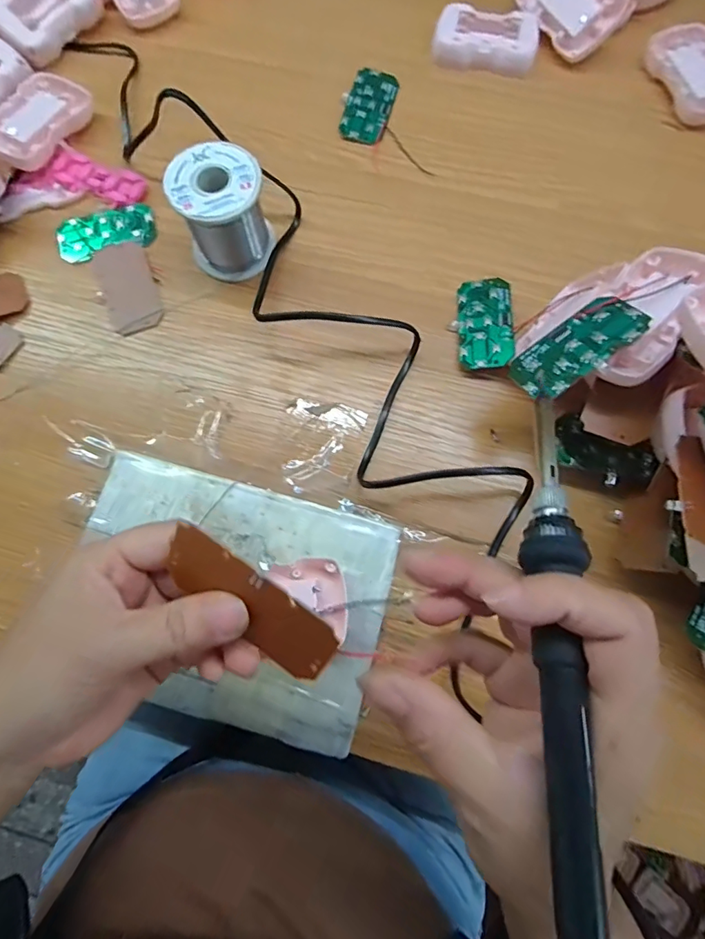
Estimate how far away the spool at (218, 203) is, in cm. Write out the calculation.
Edge pixels: (220, 141), (220, 281)
True size: about 9.8 cm
Size in pixels = 281 - 141 = 140 px
Focal length: about 490 px
Distance from the camera = focal length * true size / size in pixels = 490 * 9.8 / 140 = 34.3 cm
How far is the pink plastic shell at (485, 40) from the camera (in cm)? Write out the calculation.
Edge pixels: (433, 33), (538, 48)
True size: about 8.9 cm
Size in pixels = sqrt((538 - 433)^2 + (48 - 33)^2) = 106 px
Distance from the camera = focal length * true size / size in pixels = 490 * 8.9 / 106 = 41.1 cm
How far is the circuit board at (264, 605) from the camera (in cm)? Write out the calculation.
Edge pixels: (170, 543), (331, 661)
True size: about 7.6 cm
Size in pixels = sqrt((331 - 170)^2 + (661 - 543)^2) = 200 px
Distance from the camera = focal length * true size / size in pixels = 490 * 7.6 / 200 = 18.6 cm
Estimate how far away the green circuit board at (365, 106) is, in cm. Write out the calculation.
Edge pixels: (381, 71), (357, 143)
True size: about 6.3 cm
Size in pixels = sqrt((381 - 357)^2 + (143 - 71)^2) = 76 px
Distance from the camera = focal length * true size / size in pixels = 490 * 6.3 / 76 = 40.6 cm
